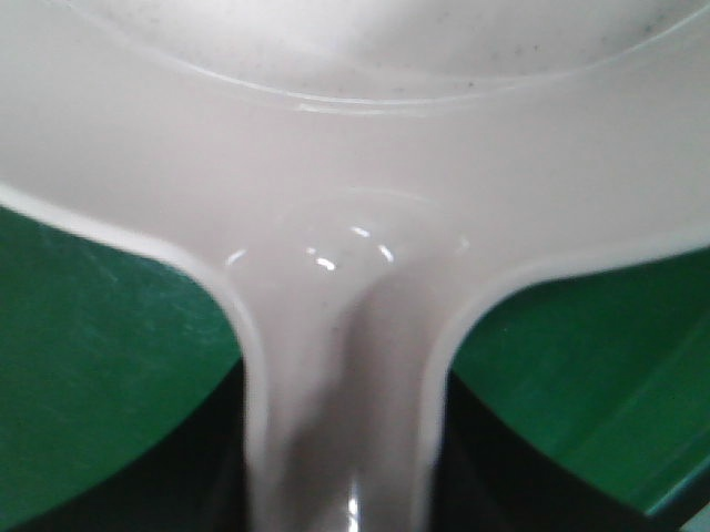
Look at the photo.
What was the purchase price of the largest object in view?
The photo does not show the purchase price of that object, so it cannot be determined.
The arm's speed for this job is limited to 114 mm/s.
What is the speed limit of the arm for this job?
114 mm/s
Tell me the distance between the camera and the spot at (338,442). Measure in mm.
97mm
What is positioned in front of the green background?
A pale, glossy object with a wide, flared upper part and a narrow stem is in front of the green background.
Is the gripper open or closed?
It cannot be determined, because no gripper fingers or jaws can be clearly identified in the photo.
